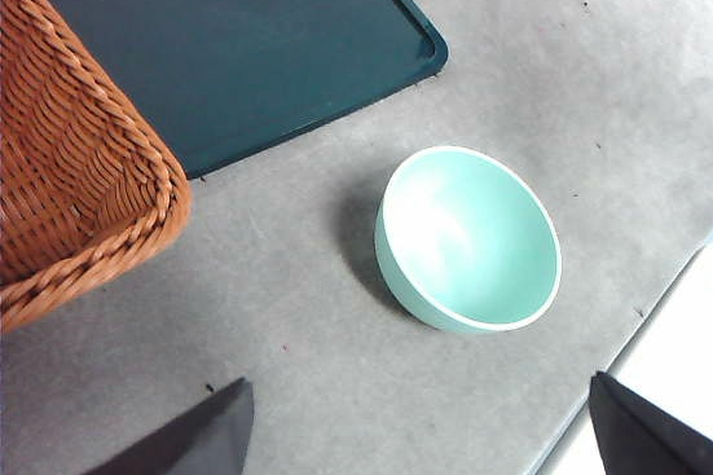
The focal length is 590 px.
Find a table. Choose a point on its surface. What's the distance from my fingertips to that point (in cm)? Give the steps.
Where the fingertips would meet: pixel (428, 391), depth ≈ 12.3 cm
Table: pixel (620, 93), depth ≈ 58.5 cm
Ahead = object depth − fingertip depth = 58.5 − 12.3 = 46.2 cm
Right of the fingertips ≈ 19.4 cm
Down from the fingertips ≈ -18.5 cm
Distance = √(ahead² + right² + down²) = √(46.2² + 19.4² + (-18.5)²) = 53.4 cm
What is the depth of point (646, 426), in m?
0.096
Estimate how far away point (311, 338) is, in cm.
32.9
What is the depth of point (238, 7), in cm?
40.8
